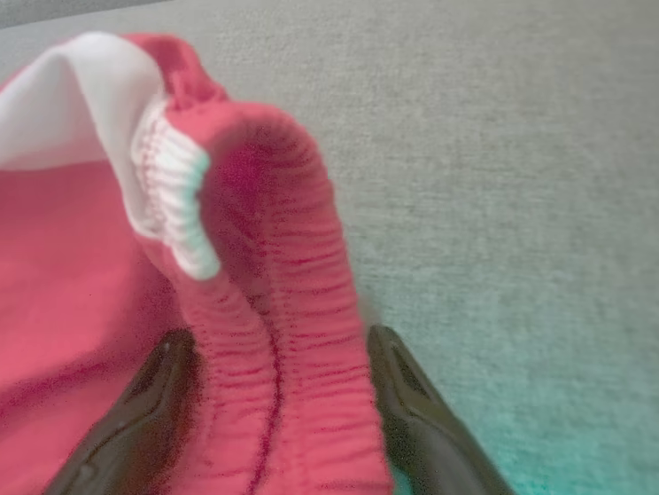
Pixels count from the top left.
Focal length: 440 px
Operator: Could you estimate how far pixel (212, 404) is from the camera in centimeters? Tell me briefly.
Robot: It's about 8.4 cm away.
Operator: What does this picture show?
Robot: A close-up of a pinkish-red and white piece of clothing with a gathered elastic edge, held up between two dark gripper fingers in front of a grey surface.
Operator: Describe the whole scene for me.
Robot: A pinkish-red garment with a white stripe fills the left and middle of the view, its gathered elastic edge standing up between two dark gripper fingers. Behind it is a plain grey surface that looks like woven fabric, with a teal tint toward the lower right.
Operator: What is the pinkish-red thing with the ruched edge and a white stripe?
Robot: It is a piece of clothing with a gathered elastic band.
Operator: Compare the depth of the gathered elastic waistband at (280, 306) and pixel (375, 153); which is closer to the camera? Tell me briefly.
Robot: Pretty sure it's the gathered elastic waistband at (280, 306).
